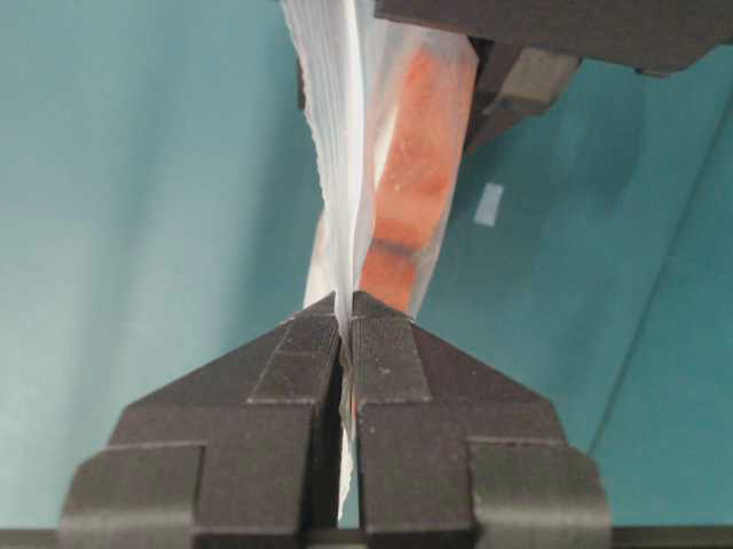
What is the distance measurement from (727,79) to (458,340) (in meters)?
0.16

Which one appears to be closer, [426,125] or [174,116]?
[426,125]

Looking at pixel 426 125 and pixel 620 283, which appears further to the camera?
pixel 620 283

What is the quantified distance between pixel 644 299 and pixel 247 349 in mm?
281

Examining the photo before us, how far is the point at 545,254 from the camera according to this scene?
1.119 ft

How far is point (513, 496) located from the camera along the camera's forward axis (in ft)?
0.25

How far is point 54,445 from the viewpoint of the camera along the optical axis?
36.3 cm

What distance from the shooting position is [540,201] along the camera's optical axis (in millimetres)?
333

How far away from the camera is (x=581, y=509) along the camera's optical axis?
7.8cm

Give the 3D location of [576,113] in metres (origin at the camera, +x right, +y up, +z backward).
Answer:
(0.092, 0.074, -0.320)

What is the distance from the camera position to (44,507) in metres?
0.37

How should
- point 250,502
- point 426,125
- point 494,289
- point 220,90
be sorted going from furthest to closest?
point 494,289
point 220,90
point 426,125
point 250,502

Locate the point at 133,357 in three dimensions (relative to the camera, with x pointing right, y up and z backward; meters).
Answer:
(-0.107, -0.034, -0.348)

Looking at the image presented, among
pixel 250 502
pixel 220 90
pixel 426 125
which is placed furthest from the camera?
pixel 220 90

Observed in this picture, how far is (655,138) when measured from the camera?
0.33 meters

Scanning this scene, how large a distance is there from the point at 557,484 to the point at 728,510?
14.76 inches

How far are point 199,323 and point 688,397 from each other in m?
0.24

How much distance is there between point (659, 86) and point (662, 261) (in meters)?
0.08

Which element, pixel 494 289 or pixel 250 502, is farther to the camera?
pixel 494 289

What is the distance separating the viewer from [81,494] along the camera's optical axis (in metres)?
0.08

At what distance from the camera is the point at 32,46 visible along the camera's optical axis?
0.30m

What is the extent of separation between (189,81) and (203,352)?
123mm

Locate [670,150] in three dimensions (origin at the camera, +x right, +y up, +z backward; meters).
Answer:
(0.136, 0.059, -0.327)
